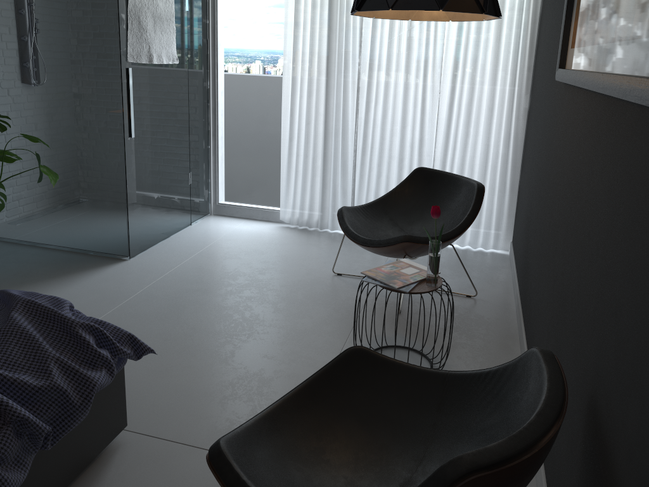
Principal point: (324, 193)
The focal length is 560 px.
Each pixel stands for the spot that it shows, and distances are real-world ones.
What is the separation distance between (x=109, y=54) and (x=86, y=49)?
17 cm

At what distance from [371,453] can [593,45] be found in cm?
141

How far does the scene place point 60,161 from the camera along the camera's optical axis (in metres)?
3.77

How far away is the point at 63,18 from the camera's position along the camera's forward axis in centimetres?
353

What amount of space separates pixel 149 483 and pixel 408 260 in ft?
4.77

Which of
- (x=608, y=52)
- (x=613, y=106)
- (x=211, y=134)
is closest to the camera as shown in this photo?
(x=613, y=106)

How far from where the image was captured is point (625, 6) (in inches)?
54.5

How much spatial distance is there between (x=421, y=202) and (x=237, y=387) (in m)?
1.84

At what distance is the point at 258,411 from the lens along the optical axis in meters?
2.25

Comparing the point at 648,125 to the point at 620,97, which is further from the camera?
the point at 620,97

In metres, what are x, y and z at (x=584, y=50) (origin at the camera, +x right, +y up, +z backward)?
(0.89, 0.49, -1.91)

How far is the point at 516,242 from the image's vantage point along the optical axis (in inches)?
151

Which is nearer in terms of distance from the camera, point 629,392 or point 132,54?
point 629,392

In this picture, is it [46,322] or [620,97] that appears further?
[46,322]

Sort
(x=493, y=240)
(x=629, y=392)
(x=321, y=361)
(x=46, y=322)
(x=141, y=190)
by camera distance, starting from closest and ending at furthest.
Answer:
(x=629, y=392), (x=46, y=322), (x=321, y=361), (x=141, y=190), (x=493, y=240)

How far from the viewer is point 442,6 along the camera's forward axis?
198 cm

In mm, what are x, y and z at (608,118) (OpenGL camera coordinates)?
(746, 198, -1473)

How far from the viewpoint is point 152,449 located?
2.02 metres

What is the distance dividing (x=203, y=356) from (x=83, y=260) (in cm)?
155

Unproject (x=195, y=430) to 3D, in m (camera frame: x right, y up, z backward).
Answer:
(-0.49, -0.90, -2.12)

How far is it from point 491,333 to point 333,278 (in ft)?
3.51

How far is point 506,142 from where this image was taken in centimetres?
402

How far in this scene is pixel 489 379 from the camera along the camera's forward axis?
1.60 metres
